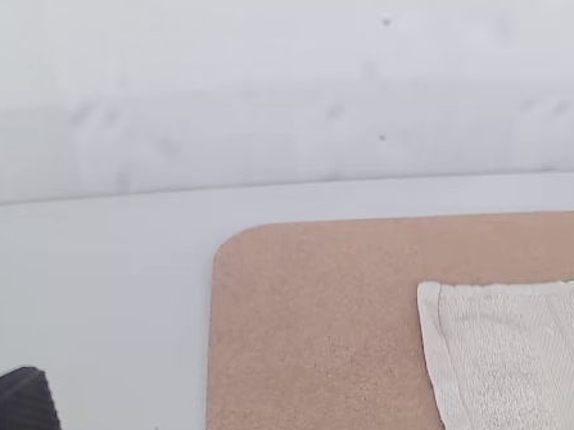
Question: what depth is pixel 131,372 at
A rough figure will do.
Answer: 38 cm

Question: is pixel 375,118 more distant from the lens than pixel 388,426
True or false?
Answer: True

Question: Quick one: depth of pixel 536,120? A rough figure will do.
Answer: 79 cm

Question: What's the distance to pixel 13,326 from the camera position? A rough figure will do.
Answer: 41 cm

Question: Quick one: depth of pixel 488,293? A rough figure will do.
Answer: 41 cm

